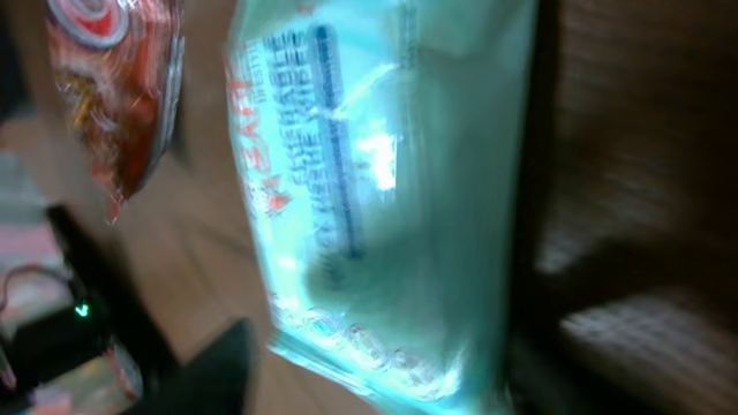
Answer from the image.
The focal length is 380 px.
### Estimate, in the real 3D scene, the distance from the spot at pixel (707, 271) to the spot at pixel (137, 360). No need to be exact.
40 cm

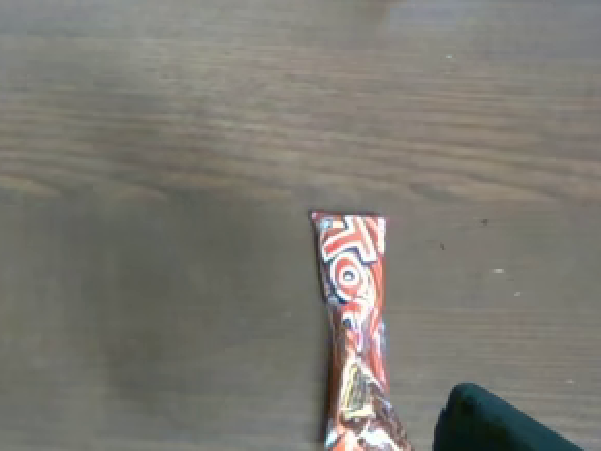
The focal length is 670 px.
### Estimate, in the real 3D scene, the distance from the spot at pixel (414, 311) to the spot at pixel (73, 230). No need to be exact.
22 cm

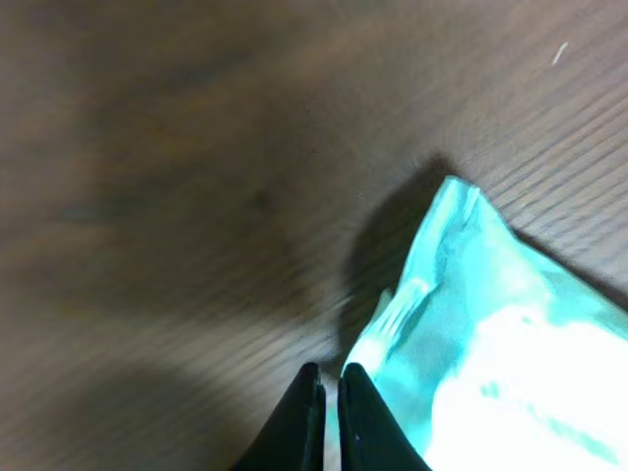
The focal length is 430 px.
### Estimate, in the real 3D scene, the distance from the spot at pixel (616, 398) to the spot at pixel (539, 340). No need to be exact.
3 cm

